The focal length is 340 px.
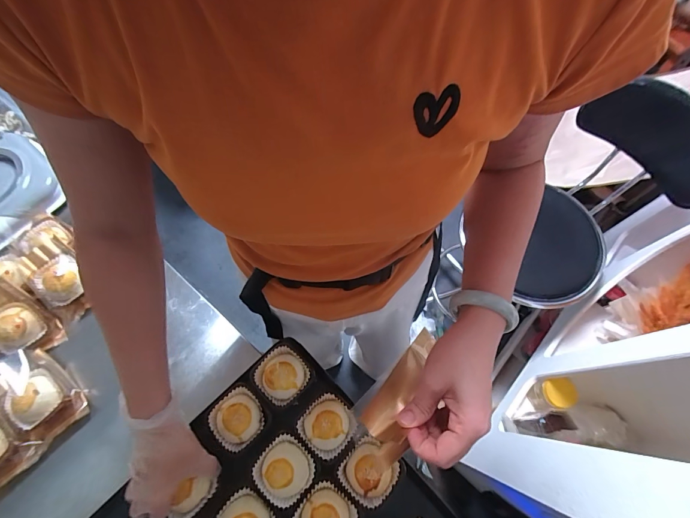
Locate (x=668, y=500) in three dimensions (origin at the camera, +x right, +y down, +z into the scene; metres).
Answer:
(0.357, 0.266, 0.370)

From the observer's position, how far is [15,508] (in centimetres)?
45.5

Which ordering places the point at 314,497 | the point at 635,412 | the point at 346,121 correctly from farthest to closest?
the point at 635,412, the point at 314,497, the point at 346,121

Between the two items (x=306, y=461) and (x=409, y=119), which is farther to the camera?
(x=306, y=461)

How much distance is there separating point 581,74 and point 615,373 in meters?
0.933

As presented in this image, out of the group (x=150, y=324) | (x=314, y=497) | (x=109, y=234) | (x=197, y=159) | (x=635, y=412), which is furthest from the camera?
(x=635, y=412)

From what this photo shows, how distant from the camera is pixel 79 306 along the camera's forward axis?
553mm

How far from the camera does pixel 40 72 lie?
0.634 ft

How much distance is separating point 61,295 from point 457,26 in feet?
2.062

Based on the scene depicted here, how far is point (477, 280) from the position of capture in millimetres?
322

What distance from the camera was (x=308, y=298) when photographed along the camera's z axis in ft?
1.306

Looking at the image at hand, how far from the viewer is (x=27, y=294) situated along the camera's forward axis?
0.522m

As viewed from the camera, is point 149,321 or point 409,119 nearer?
point 409,119

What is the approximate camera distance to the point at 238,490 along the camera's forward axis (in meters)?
0.425

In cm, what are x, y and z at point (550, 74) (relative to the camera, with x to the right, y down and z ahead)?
(12.2, -11.0, 19.9)

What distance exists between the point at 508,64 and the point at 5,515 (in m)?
0.759

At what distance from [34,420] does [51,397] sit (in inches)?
1.39

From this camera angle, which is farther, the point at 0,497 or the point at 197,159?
the point at 0,497

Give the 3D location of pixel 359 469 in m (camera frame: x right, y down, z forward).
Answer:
(0.018, 0.264, 0.422)

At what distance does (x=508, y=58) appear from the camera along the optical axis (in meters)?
0.184

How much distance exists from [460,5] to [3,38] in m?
0.235

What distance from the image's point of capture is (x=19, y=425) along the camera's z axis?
466mm

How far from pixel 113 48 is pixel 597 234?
3.513 feet
